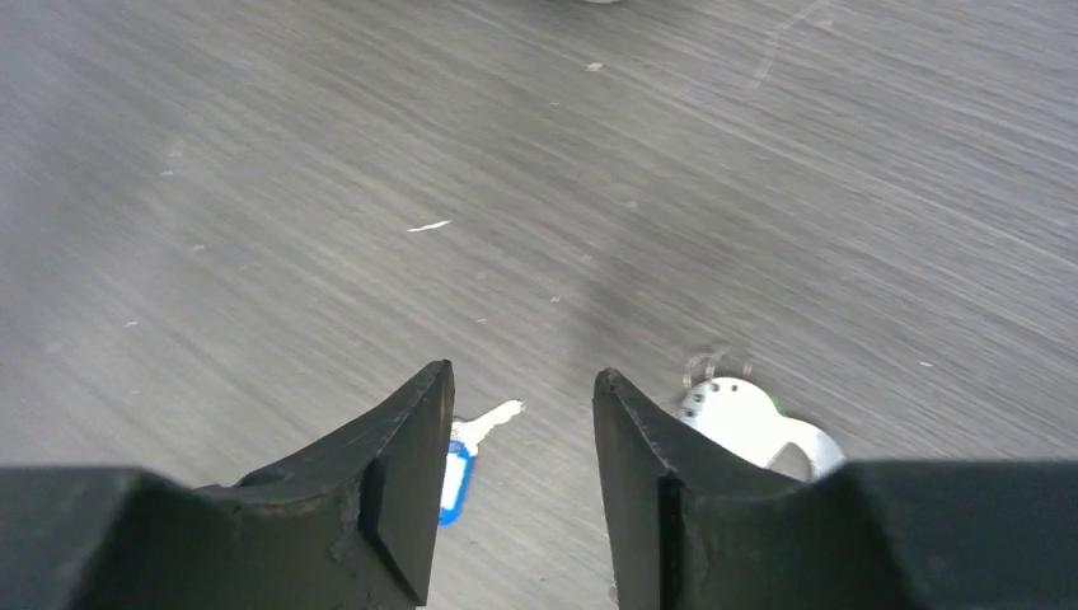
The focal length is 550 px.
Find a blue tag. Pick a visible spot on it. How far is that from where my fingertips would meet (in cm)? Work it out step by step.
Where the fingertips would meet: pixel (521, 378), depth ≈ 14.9 cm
Blue tag: pixel (462, 479), depth ≈ 30.1 cm
Forward = object depth - fingertip depth = 30.1 - 14.9 = 15.2 cm
Right of the fingertips ≈ -3.6 cm
Down from the fingertips ≈ 7.4 cm
Distance = √(forward² + right² + down²) = √(15.2² + (-3.6)² + 7.4²) = 17.3 cm
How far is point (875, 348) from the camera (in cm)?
25.3
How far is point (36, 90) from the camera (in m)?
0.384
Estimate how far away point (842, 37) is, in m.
0.258
